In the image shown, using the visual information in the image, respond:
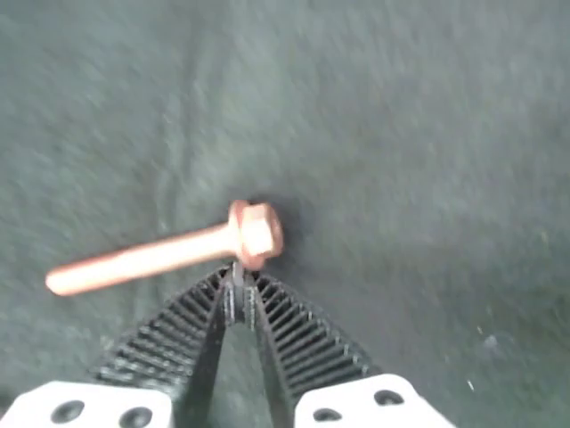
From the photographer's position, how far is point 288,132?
13.3 cm

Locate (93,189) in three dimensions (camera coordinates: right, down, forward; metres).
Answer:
(-0.067, -0.006, 0.150)

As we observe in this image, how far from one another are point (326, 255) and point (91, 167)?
0.091m

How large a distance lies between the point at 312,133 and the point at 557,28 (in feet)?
0.253

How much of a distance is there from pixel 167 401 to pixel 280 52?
0.102 meters

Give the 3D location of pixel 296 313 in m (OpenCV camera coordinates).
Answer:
(0.006, 0.028, 0.107)

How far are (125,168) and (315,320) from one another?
0.089 meters

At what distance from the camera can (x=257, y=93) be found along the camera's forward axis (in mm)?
132

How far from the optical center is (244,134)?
13.6cm

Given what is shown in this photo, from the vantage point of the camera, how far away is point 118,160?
14.6cm

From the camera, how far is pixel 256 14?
12.7cm

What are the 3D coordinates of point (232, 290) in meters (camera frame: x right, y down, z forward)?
(-0.013, 0.025, 0.122)

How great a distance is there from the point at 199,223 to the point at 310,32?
74 millimetres

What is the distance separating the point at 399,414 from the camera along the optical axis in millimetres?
75

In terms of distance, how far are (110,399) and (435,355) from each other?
12.0cm

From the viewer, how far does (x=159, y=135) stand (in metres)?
0.142

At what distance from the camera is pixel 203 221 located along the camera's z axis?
14.8 centimetres

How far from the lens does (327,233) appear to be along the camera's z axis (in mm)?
143
